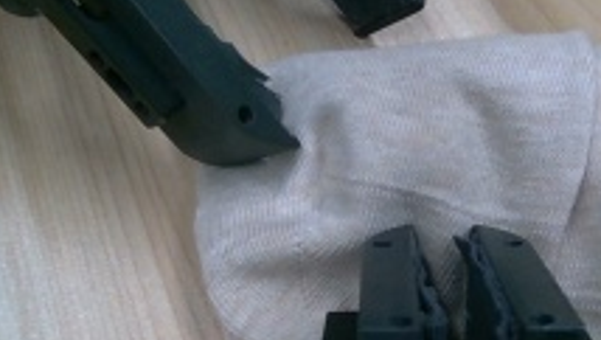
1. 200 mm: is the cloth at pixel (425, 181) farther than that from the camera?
No
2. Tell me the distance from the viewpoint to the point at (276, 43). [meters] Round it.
Around 0.15 m
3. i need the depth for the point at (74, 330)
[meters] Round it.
Around 0.12 m
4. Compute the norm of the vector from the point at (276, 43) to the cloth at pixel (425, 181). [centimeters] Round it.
Around 8 cm
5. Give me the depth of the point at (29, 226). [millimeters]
Around 130 mm
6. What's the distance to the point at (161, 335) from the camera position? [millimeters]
Around 117 mm
